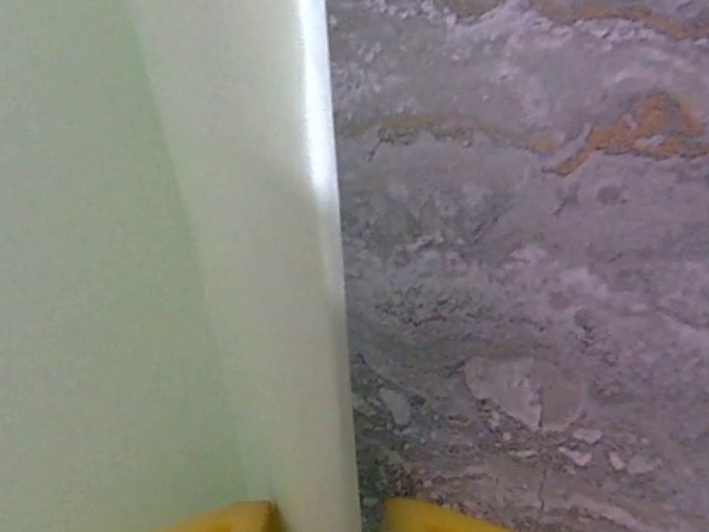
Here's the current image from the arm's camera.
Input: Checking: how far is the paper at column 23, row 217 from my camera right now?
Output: It's 103mm away.
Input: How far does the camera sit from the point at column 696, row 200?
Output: The camera is 72mm from the point at column 696, row 200.
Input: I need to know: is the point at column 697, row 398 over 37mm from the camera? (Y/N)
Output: Y
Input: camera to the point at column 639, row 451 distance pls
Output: Close to 76mm.
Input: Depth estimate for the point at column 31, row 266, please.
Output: I'd say 103mm.
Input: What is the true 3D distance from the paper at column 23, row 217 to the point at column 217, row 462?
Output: I'd say 49mm.
